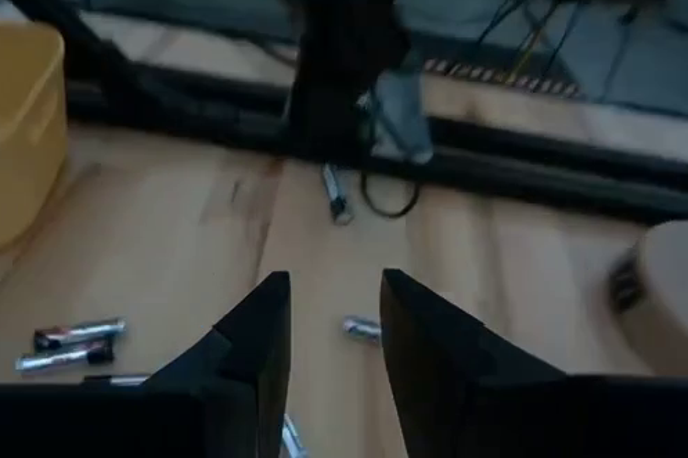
Say left or right: where is the silvery battery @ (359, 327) relative to the gripper in the picture?

Right.

Advancing 8 cm: do the gripper fingertips pass the silvery battery? Answer yes or no.

No.

